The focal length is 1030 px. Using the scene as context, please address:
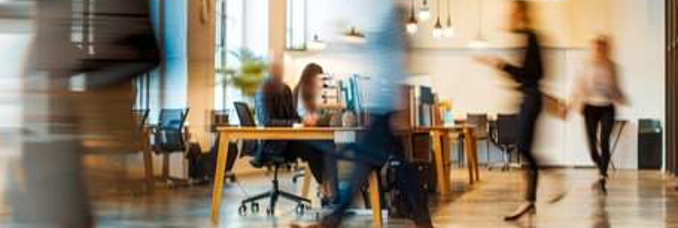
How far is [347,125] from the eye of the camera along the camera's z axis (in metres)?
6.22

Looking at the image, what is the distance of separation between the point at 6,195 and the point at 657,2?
13.7m

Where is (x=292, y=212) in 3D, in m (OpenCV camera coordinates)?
(-0.32, 0.69, 7.24)

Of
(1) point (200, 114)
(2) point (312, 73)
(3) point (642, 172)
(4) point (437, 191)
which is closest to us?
(1) point (200, 114)

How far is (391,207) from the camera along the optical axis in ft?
22.6

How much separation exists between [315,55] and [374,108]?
1054 centimetres

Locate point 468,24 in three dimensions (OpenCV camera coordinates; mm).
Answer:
(2090, -1442, 16543)

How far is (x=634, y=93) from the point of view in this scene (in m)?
15.1

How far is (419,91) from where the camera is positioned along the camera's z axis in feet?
27.1

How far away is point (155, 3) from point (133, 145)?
369 mm

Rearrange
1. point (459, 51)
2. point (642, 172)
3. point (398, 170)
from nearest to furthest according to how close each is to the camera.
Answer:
point (398, 170), point (642, 172), point (459, 51)

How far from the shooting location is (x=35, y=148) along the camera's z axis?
2.40 m

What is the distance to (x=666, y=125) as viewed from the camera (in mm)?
13273

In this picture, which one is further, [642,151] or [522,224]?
[642,151]

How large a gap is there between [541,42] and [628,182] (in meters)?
5.02

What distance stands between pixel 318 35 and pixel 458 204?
859cm

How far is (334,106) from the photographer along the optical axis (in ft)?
27.6

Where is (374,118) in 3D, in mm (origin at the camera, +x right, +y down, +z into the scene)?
(166, 21, 4784)

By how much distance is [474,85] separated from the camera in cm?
1601

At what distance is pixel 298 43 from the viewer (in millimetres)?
14973

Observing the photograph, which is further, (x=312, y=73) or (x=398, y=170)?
(x=312, y=73)

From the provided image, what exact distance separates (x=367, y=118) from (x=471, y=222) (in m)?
1.59

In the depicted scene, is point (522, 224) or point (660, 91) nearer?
point (522, 224)
